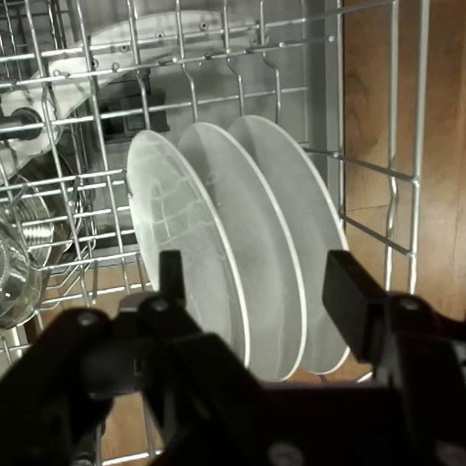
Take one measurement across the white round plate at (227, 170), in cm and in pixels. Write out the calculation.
Real size ~ 16.8 cm
Edge pixels: (213, 125), (293, 372)
Size in the image = sqrt((293 - 213)**2 + (372 - 125)**2) = 260 px
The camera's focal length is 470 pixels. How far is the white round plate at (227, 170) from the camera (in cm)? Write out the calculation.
Distance = focal length * real size / size in the image = 470 * 16.8 / 260 = 30.4 cm
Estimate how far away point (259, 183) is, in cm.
28.1
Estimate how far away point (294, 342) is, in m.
0.29
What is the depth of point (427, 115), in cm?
105.8
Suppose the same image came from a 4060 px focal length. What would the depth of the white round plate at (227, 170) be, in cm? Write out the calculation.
Distance = focal length * real size / size in the image = 4060 * 16.8 / 260 = 262.3 cm
